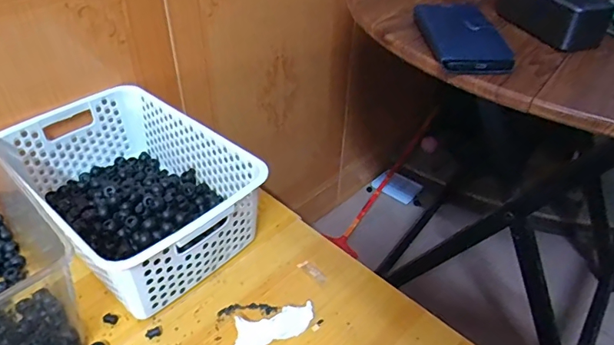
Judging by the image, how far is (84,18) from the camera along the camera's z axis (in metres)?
0.587

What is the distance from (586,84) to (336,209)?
0.979 meters

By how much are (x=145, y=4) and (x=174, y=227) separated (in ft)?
1.055

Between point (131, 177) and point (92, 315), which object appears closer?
point (92, 315)

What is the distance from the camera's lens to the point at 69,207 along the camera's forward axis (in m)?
0.581

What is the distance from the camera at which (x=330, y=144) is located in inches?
45.84

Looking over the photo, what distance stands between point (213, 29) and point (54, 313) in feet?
1.522

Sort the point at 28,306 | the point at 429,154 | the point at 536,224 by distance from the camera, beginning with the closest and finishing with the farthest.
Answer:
1. the point at 28,306
2. the point at 536,224
3. the point at 429,154

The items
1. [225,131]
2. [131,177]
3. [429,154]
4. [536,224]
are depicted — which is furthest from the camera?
[429,154]

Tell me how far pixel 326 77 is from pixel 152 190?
1.758 feet

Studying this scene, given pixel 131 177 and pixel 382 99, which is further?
pixel 382 99

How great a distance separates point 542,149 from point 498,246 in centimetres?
27.6

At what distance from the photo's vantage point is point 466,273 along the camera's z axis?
1.221 metres

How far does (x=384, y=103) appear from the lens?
4.505 feet

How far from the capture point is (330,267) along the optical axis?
556mm

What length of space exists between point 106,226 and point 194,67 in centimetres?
31.6

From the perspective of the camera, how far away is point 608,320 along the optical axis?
3.955ft

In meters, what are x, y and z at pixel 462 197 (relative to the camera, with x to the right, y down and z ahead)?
(0.471, 0.074, 1.390)

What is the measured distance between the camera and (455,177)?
146.8 cm

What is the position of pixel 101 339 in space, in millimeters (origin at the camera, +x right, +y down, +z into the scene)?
(-216, 175, 477)

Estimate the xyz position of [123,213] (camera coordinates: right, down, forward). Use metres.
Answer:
(-0.220, 0.049, 0.542)

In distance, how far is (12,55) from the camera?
21.58 inches

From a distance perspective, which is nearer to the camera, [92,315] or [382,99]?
[92,315]
